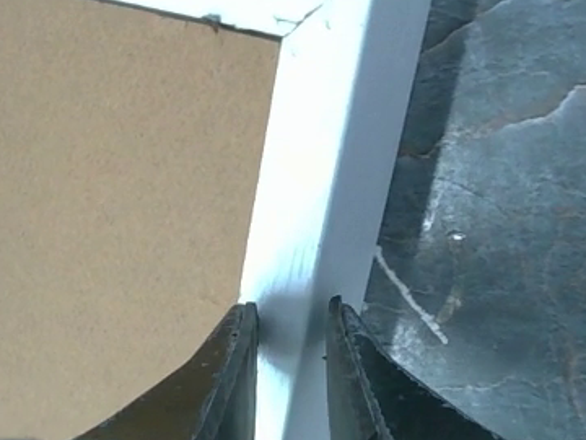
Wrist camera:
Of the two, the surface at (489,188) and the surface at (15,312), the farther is the surface at (15,312).
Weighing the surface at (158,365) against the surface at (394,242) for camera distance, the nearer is the surface at (394,242).
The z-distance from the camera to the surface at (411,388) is 9.6cm.
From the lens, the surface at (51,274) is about 20.6cm away.
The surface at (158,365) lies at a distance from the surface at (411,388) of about 10.7cm.
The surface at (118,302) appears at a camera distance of 19.1cm.
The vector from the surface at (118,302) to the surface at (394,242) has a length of 8.0cm.
